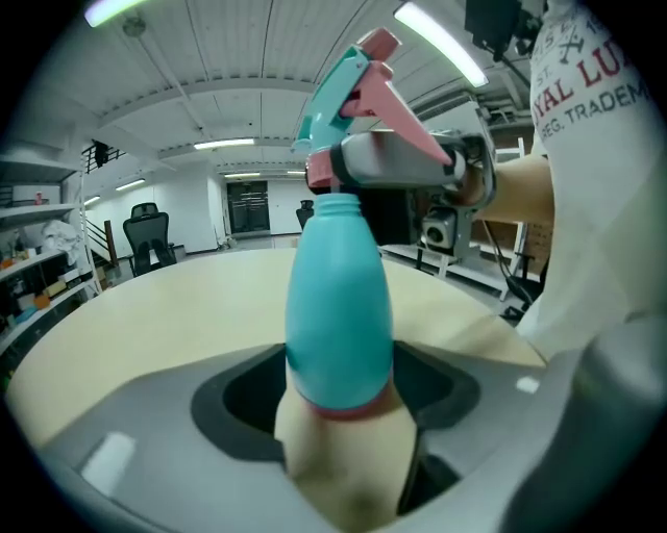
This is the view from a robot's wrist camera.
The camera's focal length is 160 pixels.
<question>The spot at pixel column 435, row 295 — depth?</question>
<answer>roughly 27.4 centimeters</answer>
<question>The spot at pixel column 292, row 163 — depth?</question>
<answer>roughly 504.7 centimeters</answer>
<question>The spot at pixel column 443, row 224 — depth?</question>
<answer>roughly 12.3 centimeters</answer>
<question>The spot at pixel column 459, row 208 — depth?</question>
<answer>roughly 11.6 centimeters</answer>
<question>The spot at pixel column 214, row 341 — depth?</question>
<answer>roughly 16.9 centimeters</answer>
<question>The spot at pixel column 213, row 328 — depth?</question>
<answer>roughly 19.3 centimeters</answer>
